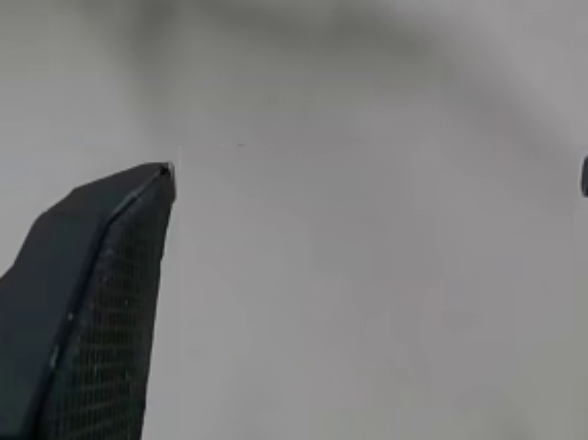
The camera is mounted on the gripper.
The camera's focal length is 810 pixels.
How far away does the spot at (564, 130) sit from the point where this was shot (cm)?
27.4
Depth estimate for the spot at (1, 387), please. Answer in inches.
2.5
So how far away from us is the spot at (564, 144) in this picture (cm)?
26.9
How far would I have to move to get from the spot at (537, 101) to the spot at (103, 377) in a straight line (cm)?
23.6
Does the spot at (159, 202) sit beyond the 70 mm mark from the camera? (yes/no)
Yes
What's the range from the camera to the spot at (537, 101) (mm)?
280
